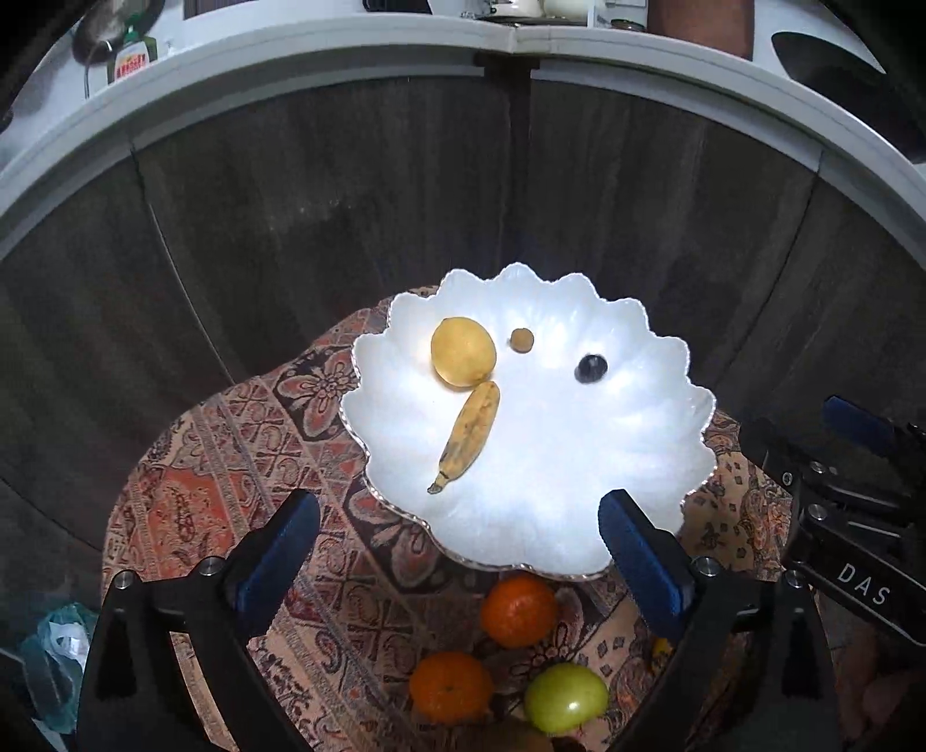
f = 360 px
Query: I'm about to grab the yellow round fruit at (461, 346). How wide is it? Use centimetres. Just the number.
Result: 5
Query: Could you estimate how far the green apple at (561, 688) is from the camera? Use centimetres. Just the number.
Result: 14
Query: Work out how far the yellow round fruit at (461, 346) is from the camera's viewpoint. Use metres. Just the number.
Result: 0.29
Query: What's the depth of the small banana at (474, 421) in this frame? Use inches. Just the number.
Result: 10
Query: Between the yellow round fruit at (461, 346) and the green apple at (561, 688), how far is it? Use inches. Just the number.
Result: 10
